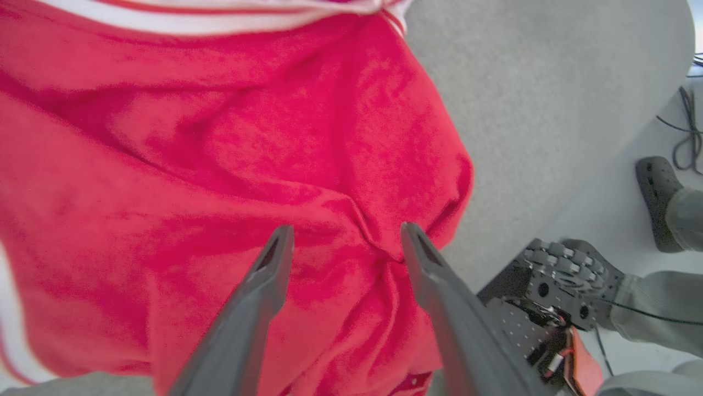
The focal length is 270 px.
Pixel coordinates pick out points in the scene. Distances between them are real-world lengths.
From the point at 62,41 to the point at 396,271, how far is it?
0.20 metres

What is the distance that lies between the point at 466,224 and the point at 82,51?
0.768 feet

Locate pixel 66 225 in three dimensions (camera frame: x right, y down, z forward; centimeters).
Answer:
(-12.9, 0.6, 11.6)

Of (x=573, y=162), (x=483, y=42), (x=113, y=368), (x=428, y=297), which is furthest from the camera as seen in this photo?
(x=573, y=162)

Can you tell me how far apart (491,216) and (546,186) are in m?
0.07

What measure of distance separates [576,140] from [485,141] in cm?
11.4

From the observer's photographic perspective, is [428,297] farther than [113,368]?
No

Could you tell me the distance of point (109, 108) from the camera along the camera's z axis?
12.0 cm

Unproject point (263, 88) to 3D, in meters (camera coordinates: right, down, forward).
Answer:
(-0.047, -0.066, 0.142)

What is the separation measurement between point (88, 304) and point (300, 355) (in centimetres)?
10.7

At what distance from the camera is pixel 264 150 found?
5.65 inches

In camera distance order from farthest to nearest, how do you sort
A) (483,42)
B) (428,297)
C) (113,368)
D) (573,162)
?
1. (573,162)
2. (483,42)
3. (113,368)
4. (428,297)

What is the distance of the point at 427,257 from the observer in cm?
8.5

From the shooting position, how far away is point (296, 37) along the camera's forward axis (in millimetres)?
139

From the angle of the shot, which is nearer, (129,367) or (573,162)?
(129,367)

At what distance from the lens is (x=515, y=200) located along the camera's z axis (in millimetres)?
209

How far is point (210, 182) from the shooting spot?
5.35 inches

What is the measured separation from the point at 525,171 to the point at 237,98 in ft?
0.70

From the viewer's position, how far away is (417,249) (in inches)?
3.47

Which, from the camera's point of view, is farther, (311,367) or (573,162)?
(573,162)

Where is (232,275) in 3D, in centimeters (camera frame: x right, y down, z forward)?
(-6.1, 3.3, 13.7)

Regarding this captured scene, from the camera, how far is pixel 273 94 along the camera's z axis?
5.66 inches

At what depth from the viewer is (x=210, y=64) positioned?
12.8cm
